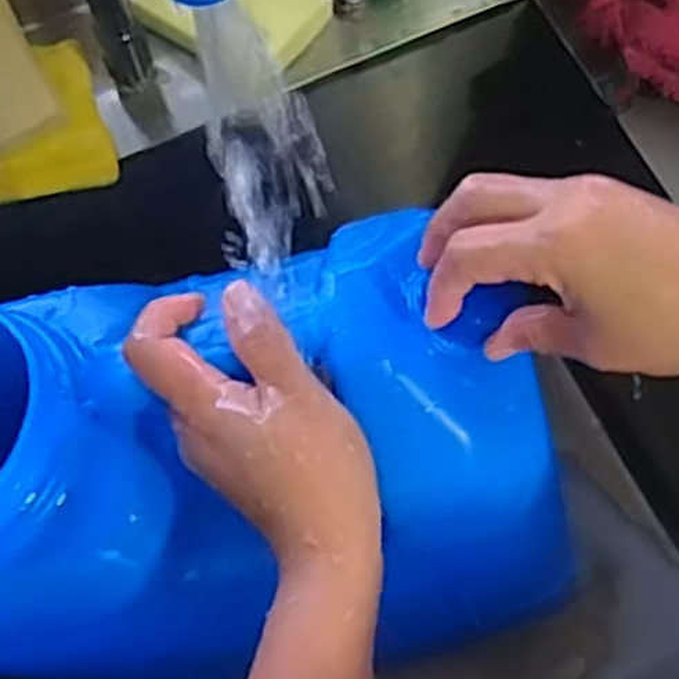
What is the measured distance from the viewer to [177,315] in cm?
42.8

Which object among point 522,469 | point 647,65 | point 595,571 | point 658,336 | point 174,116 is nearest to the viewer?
point 658,336

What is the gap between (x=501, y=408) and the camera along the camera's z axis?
0.423m

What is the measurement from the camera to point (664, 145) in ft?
1.993

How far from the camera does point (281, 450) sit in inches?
15.28

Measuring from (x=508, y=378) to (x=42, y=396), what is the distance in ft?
0.666

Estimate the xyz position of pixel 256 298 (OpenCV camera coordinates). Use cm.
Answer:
(-3.3, -1.7, 41.1)

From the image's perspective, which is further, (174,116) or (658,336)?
(174,116)

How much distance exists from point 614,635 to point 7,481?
61.1cm

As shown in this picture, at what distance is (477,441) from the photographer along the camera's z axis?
0.424m

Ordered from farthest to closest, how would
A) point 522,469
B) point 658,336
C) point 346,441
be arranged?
point 522,469
point 346,441
point 658,336

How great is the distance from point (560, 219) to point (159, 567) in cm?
24.7

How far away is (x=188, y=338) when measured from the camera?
0.427m

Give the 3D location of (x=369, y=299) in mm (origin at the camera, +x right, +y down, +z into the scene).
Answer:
(13, -17, 417)

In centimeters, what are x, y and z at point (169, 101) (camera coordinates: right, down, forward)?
(-11.1, -15.7, 65.8)

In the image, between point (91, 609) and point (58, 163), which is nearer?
point (91, 609)

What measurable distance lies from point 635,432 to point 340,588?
0.557m

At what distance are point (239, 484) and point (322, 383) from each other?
0.051m

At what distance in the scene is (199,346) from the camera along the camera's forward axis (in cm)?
42.4

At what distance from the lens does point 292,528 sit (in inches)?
15.31

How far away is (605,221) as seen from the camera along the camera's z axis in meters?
0.347

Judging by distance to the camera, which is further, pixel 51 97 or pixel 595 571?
pixel 595 571

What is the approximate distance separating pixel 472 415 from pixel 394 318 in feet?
0.174
